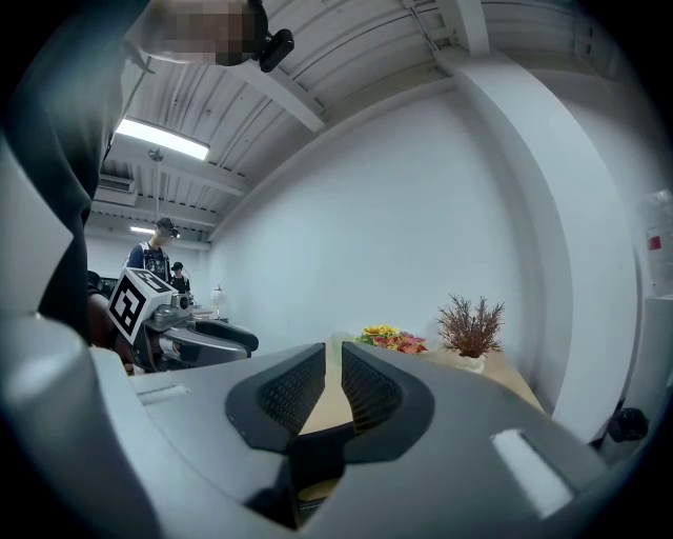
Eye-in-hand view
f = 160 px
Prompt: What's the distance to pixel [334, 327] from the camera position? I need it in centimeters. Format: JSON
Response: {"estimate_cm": 115.1}

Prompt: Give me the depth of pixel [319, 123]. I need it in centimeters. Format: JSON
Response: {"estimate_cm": 127.0}

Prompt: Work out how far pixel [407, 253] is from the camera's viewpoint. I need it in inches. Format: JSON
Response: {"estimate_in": 37.2}

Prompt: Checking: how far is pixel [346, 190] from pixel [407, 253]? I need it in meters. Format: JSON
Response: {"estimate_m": 0.728}

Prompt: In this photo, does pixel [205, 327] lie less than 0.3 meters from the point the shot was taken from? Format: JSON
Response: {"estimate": true}

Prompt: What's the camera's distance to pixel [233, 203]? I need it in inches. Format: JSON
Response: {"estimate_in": 91.5}

